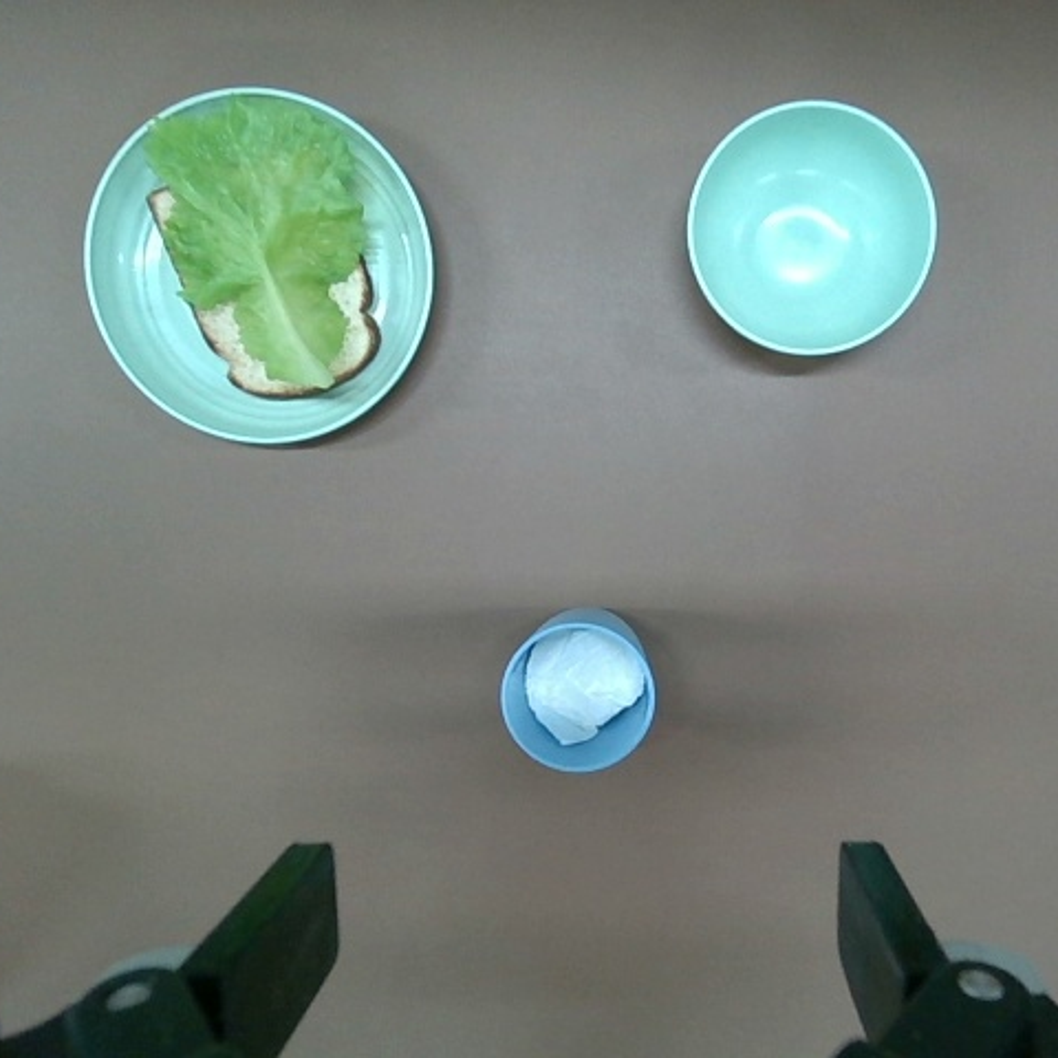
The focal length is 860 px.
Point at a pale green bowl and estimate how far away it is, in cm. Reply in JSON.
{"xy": [810, 221], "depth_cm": 50.2}
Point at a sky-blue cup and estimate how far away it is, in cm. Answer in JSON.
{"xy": [620, 737], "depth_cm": 46.7}
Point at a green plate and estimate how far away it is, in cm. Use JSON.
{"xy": [148, 329], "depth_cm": 50.5}
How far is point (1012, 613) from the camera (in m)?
0.544
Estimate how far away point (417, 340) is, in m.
0.500
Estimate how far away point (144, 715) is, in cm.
54.5
